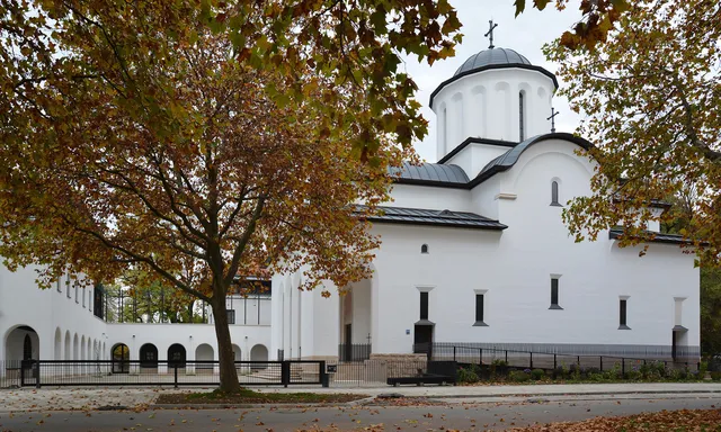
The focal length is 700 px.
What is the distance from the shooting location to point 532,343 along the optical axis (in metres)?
33.8

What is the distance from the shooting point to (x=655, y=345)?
36.0 meters

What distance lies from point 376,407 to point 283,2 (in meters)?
11.4

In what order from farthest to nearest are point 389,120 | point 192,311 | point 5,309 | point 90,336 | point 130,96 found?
1. point 192,311
2. point 90,336
3. point 5,309
4. point 130,96
5. point 389,120

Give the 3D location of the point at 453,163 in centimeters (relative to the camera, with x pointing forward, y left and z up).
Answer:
(4047, -537, 302)

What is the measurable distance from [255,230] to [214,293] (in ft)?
7.52

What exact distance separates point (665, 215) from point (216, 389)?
38.2ft

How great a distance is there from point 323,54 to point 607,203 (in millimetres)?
8617

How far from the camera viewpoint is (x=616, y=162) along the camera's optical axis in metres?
13.5

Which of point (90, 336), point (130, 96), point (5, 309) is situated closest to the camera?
point (130, 96)

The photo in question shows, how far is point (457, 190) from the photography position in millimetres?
37688

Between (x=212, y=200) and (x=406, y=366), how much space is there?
607 inches

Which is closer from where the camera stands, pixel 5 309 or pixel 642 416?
pixel 642 416

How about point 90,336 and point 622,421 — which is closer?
point 622,421

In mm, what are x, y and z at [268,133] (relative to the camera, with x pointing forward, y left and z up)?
(16031, 2100, 1894)

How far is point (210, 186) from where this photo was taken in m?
16.7

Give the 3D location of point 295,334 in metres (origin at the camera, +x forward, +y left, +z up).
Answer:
(37.28, 3.45, -6.32)

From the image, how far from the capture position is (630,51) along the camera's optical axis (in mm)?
13656

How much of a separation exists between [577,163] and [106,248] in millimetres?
26413

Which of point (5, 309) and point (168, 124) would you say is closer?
point (168, 124)

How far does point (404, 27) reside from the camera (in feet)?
20.9

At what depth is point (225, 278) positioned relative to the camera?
18.8 meters

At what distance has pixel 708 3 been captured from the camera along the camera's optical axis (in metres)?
11.9
